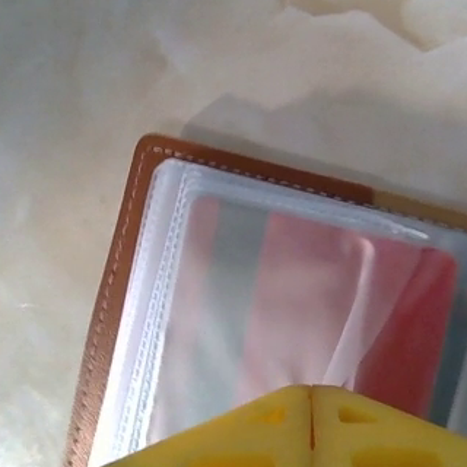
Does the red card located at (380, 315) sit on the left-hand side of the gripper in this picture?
no
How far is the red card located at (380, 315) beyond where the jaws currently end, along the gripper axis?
Estimated 16 millimeters.
